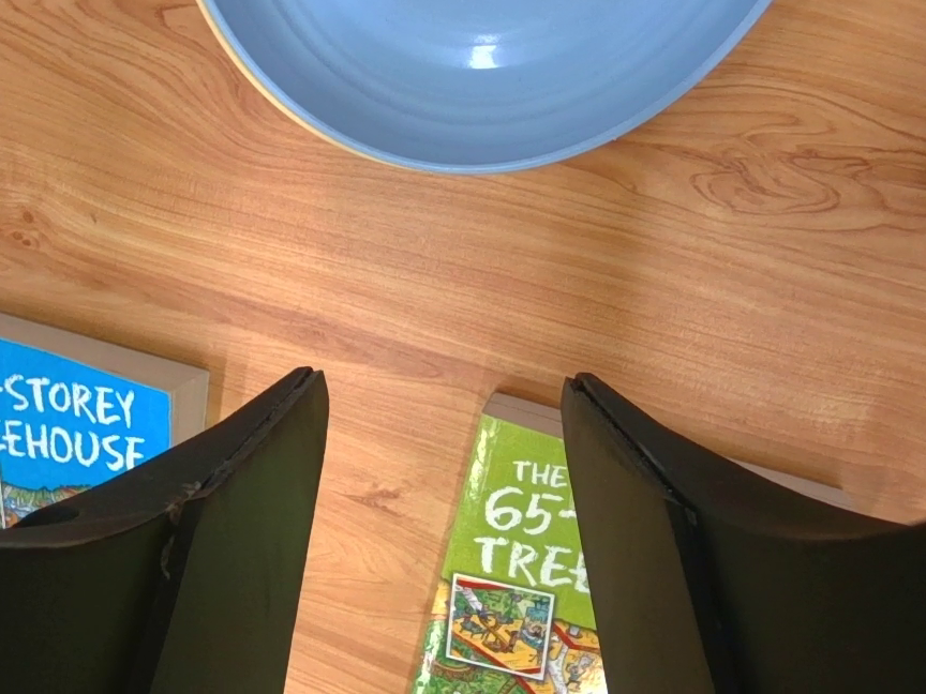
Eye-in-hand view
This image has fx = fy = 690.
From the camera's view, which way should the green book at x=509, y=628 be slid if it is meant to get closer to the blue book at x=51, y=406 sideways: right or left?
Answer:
left
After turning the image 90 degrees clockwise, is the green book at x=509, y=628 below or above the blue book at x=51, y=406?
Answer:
below
